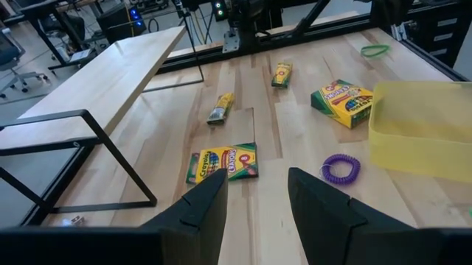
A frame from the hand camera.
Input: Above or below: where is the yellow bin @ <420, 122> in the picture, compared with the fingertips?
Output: above
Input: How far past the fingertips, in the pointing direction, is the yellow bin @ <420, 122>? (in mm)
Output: 256 mm
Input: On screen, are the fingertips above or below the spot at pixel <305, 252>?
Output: above
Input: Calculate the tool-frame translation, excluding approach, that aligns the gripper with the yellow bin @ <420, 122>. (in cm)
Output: right 27.2 cm / down 5.2 cm
